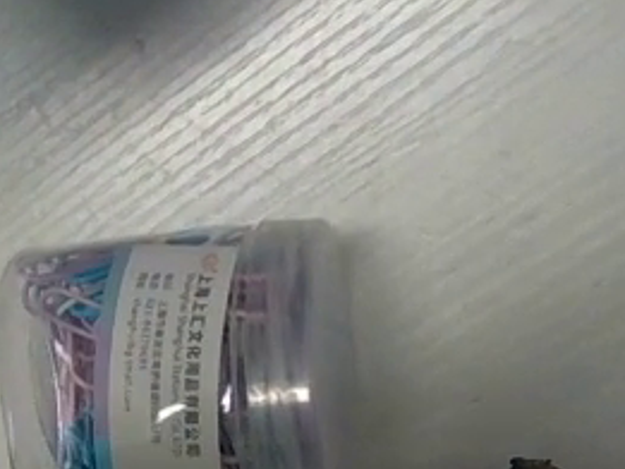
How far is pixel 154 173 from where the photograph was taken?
192 mm

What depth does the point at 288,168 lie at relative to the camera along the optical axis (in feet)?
0.619

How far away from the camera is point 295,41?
18.8 cm

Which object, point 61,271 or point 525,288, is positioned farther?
point 525,288

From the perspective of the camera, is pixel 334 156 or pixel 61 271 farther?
pixel 334 156

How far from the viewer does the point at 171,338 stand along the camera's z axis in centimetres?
14.0

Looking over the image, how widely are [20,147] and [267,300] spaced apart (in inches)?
3.15

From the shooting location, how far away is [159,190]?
192 mm

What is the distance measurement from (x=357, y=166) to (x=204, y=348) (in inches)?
2.45

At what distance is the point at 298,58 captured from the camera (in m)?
0.188

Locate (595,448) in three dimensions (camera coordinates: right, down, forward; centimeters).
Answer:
(5.6, 4.2, 18.4)

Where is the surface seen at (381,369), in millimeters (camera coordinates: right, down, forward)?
(14, 27, 188)

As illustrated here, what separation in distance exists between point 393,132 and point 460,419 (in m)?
0.058

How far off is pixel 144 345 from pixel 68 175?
0.065 metres

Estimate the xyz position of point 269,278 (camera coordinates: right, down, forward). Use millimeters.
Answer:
(-7, 7, 143)

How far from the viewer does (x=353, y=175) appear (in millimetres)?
187

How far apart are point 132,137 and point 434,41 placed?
0.202 ft

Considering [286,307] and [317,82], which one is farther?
[317,82]

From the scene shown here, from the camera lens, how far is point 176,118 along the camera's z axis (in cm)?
19.1

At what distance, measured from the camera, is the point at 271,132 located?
18.9 cm
